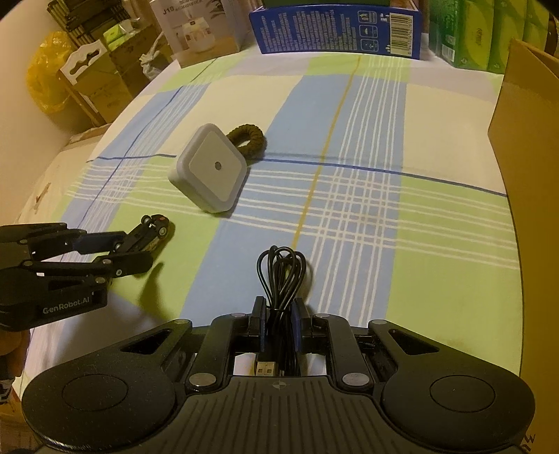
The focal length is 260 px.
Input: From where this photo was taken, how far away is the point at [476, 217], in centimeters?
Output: 17 centimeters.
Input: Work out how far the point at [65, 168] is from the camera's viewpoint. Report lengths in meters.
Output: 0.96 meters.
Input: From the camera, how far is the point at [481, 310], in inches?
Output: 6 inches.
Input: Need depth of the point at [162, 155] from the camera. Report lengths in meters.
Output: 0.30 meters.
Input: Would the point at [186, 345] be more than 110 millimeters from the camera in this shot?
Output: No.
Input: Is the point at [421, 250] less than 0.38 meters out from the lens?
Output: Yes.
